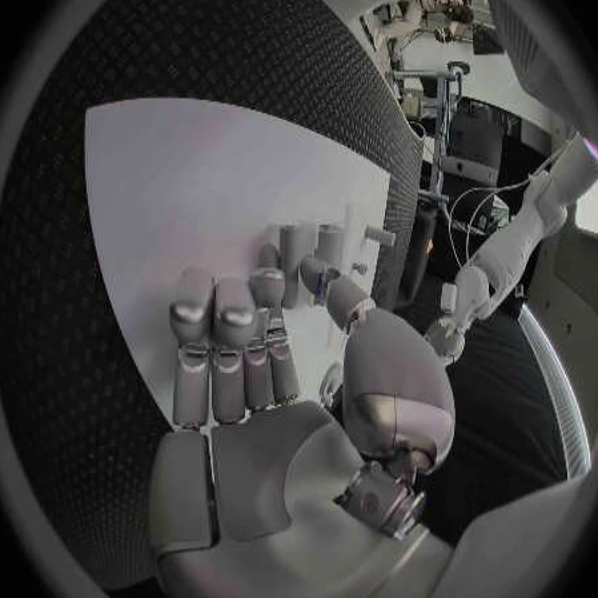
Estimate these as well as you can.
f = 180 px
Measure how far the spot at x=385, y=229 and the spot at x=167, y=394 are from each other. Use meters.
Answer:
About 0.402 meters apart.
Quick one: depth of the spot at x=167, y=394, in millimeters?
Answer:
About 103 millimeters from the camera.
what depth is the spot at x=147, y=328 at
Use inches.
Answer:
The spot at x=147, y=328 sits about 3.3 inches away.
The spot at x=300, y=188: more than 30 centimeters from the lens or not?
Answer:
No.
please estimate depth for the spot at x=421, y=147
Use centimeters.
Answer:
Depth: 44.2 centimeters.
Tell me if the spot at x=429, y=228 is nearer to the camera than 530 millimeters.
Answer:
No.
